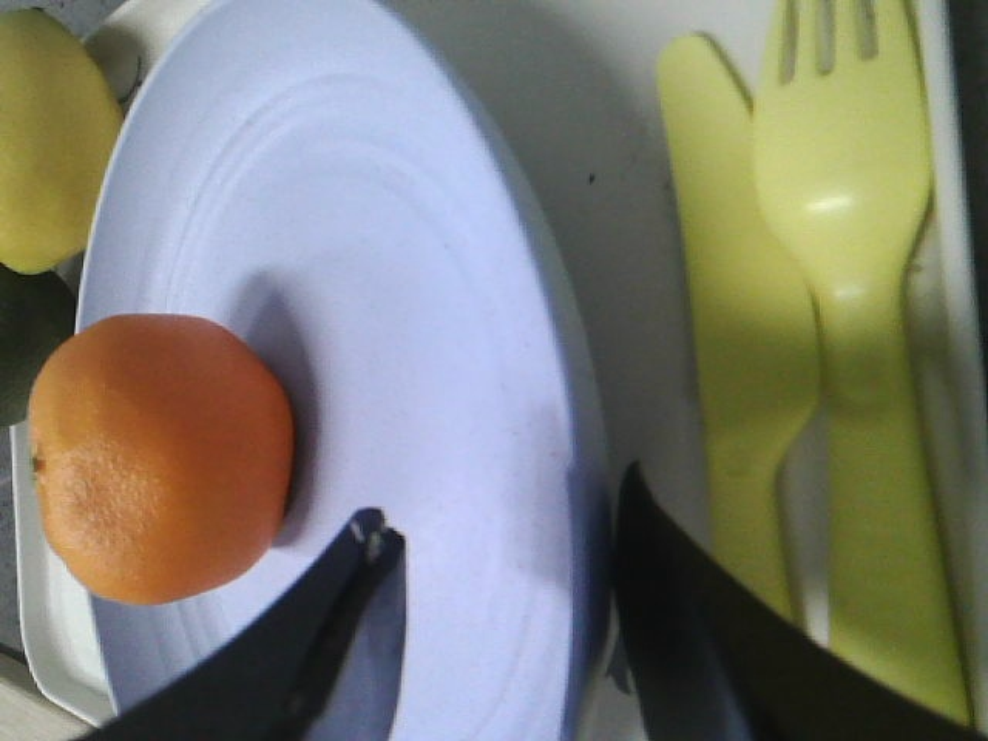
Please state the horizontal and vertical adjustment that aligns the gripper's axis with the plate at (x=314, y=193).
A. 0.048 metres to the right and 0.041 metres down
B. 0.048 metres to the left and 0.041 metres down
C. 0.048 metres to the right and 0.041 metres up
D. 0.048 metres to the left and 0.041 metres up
D
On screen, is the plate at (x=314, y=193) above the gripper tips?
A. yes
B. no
A
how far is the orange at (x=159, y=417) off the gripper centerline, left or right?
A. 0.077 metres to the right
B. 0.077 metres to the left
B
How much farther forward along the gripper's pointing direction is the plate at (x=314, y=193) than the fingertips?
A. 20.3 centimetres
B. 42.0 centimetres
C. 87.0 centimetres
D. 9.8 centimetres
D
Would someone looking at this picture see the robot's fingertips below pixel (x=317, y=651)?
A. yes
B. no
B
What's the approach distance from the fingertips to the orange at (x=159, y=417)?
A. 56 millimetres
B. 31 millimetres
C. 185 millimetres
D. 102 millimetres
A
